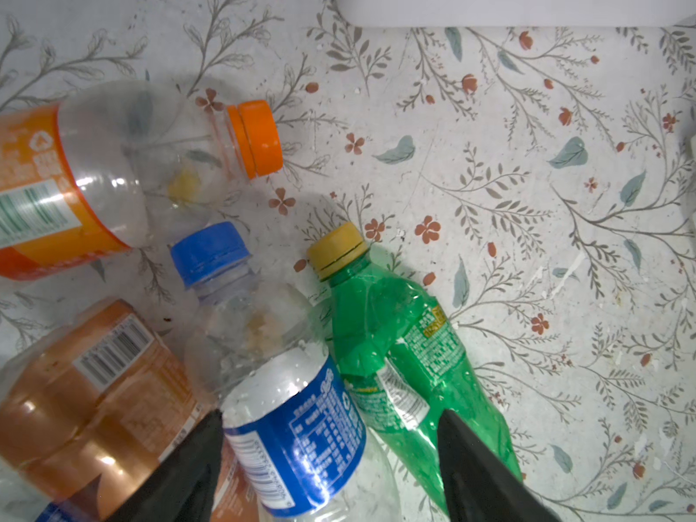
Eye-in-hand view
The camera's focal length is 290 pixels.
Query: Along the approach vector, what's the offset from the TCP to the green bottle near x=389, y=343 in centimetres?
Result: 5.6
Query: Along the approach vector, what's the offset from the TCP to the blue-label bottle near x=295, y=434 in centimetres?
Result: 1.3
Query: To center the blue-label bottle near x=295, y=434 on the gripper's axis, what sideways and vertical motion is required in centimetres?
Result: left 1.2, then down 2.0
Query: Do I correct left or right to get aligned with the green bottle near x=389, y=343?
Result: right
